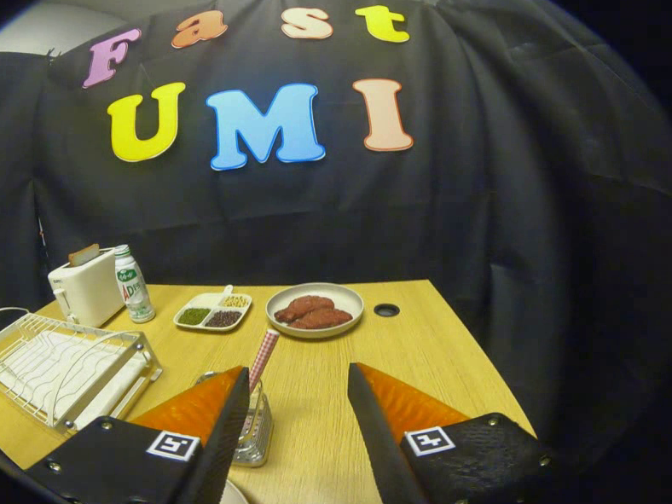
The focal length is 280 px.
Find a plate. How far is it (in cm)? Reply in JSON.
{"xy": [347, 299], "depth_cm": 60.6}
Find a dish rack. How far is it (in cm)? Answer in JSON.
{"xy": [89, 367], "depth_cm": 36.6}
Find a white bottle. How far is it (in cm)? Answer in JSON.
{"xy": [127, 272], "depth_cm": 51.2}
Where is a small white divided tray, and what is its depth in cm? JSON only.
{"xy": [207, 302], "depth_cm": 62.4}
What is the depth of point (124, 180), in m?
0.758
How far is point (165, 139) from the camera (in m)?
0.735
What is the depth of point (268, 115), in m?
0.737
